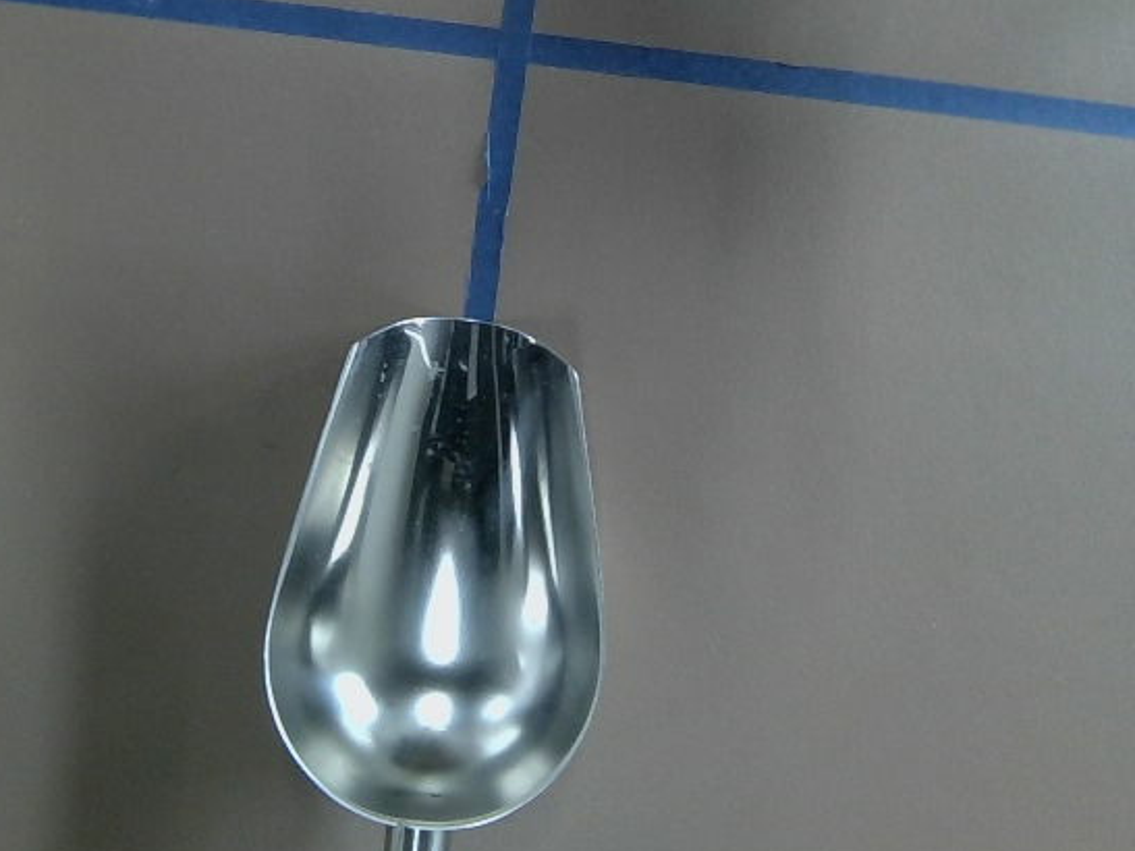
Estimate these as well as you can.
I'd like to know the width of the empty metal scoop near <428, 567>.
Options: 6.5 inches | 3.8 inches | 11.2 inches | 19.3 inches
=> 3.8 inches
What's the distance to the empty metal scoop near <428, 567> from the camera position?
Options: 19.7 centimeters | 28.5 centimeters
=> 28.5 centimeters
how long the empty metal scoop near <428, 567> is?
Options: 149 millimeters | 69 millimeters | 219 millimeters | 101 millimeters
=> 149 millimeters
